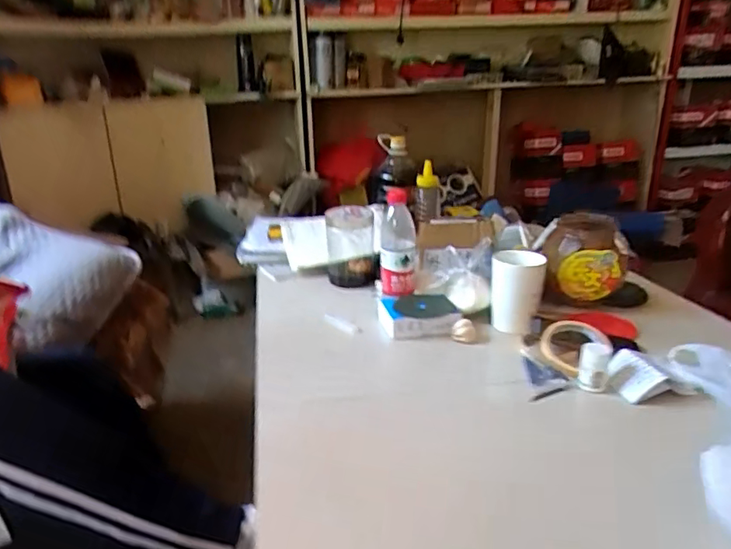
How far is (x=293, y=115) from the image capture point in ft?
7.555

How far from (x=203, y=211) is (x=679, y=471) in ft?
5.905

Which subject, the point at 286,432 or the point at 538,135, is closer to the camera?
the point at 286,432

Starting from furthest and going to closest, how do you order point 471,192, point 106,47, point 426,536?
point 471,192, point 106,47, point 426,536

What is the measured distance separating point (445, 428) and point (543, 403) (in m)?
0.136

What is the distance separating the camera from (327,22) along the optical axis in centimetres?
245.8

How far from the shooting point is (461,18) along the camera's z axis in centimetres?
244.1

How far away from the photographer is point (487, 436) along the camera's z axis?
0.767m

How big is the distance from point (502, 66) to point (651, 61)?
596 millimetres

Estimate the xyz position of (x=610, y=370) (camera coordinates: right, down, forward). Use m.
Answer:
(0.326, 0.129, 0.756)

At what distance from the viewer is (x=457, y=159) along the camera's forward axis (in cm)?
277.2

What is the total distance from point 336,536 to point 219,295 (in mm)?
1453

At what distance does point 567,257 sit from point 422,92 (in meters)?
1.634

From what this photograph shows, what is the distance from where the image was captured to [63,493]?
0.588 meters

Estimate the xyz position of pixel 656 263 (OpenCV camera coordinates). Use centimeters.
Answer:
(122.4, -4.8, 240.0)

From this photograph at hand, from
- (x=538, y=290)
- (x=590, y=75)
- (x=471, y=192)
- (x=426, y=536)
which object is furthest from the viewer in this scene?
(x=471, y=192)

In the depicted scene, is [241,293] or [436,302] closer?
[436,302]

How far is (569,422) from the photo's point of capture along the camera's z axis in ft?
2.471

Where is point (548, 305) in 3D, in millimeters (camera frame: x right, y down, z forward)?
(340, 59, 1048)

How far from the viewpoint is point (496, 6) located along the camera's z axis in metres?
2.365

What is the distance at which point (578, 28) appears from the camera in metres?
2.393

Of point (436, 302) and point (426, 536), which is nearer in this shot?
point (426, 536)

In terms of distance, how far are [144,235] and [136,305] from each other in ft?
3.363
